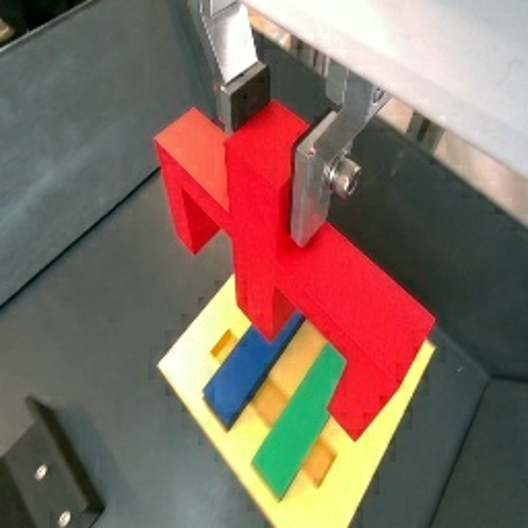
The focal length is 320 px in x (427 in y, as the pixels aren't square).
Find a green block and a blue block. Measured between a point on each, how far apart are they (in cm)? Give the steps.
Green block: at (283, 452), depth ≈ 30.7 cm
Blue block: at (232, 388), depth ≈ 33.1 cm
Offset across the image ≈ 6.5 cm
Depth offset = 33.1 - 30.7 = 2.4 cm
Straight-line distance = sqrt(offset across the image^2 + depth offset^2) = sqrt(6.5^2 + 2.4^2) = 6.9 cm
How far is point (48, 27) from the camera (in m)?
0.46
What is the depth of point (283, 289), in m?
0.15
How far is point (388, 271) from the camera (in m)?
0.48
